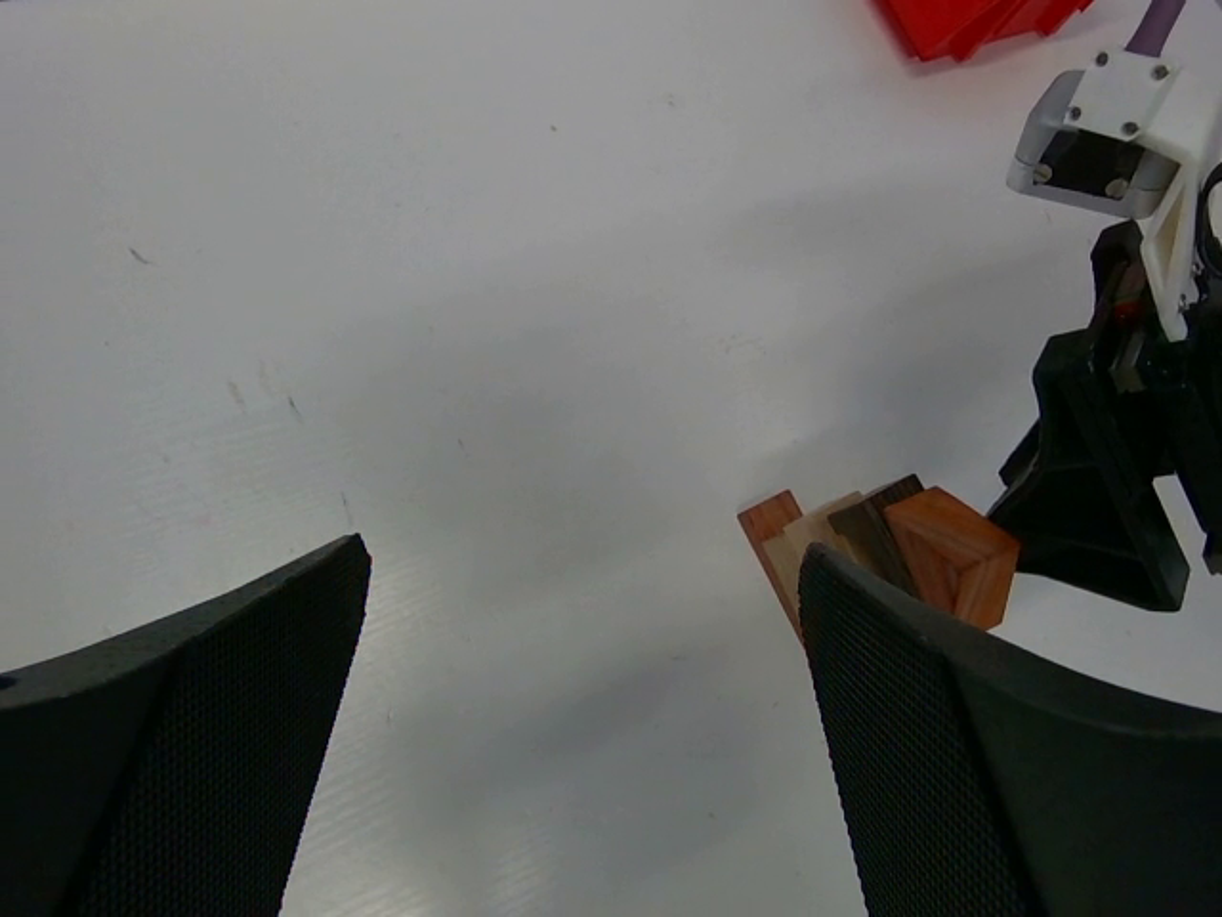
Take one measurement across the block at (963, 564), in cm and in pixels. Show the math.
Real size ≈ 5.4 cm
Edges: (884, 513), (1009, 593)
Apparent size = √((1009 − 884)² + (593 − 513)²) = 148 px
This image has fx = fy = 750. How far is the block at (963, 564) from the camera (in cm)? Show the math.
Distance = focal length × real size ÷ apparent size = 750 × 5.4 ÷ 148 = 27.4 cm
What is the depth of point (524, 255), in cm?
42.3
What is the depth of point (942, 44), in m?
0.509
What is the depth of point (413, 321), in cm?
39.9
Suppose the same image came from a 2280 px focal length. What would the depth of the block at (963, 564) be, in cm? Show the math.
Distance = focal length × real size ÷ apparent size = 2280 × 5.4 ÷ 148 = 83.2 cm
